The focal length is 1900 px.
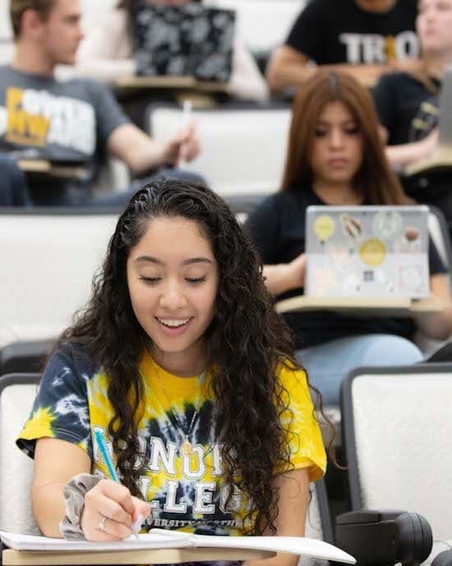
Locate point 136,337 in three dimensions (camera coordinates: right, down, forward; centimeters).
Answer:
(-16, 10, 348)

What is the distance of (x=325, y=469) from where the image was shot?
343 cm

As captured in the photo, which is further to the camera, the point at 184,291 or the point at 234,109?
the point at 234,109

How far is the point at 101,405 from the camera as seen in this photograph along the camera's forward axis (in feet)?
11.0

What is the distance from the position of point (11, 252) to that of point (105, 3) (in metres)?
5.03

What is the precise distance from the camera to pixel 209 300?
3.33 m

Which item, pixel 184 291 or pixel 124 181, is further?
pixel 124 181

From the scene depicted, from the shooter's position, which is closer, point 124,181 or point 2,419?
point 2,419

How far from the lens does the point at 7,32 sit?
10077 millimetres

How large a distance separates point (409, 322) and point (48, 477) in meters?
2.27

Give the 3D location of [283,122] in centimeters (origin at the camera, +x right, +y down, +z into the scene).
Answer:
(24, -65, 771)

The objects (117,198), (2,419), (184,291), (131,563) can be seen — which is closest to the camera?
(131,563)

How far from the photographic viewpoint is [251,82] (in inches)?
333

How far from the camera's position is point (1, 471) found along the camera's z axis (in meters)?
3.76

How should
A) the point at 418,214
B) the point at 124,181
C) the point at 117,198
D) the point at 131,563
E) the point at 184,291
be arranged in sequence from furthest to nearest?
the point at 124,181 > the point at 117,198 > the point at 418,214 > the point at 184,291 > the point at 131,563

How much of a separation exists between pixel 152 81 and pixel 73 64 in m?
0.83

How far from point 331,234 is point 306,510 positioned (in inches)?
60.5

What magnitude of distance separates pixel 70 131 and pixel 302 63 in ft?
5.77

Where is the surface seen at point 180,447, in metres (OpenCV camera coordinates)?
(-0.08, 0.29, 3.35)

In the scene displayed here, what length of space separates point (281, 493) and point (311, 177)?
2.19 m

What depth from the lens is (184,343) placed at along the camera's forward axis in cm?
331

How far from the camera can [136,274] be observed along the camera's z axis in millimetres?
3309

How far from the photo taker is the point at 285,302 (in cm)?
477
